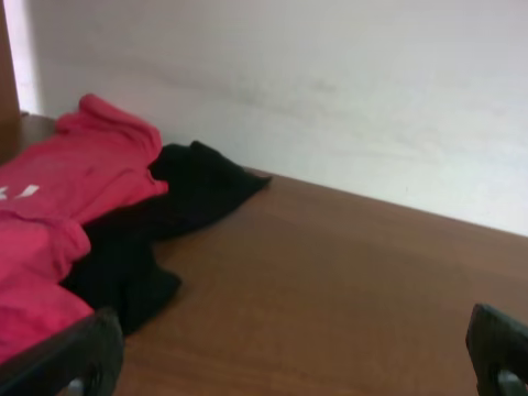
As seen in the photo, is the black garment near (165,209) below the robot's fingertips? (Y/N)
N.
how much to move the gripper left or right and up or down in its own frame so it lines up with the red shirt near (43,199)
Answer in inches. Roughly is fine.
The in-plane displacement from the gripper axis to the red shirt near (43,199) amounts to 11 inches to the left and 4 inches down.
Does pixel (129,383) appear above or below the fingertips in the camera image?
Pixel (129,383) appears below the fingertips in the camera image.
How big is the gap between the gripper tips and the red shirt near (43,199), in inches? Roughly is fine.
I'd put it at 15 inches.
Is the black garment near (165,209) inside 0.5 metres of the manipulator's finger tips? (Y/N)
Y
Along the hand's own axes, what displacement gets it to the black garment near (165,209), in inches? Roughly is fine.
Shift 7 inches to the left, 5 inches down and 13 inches forward.
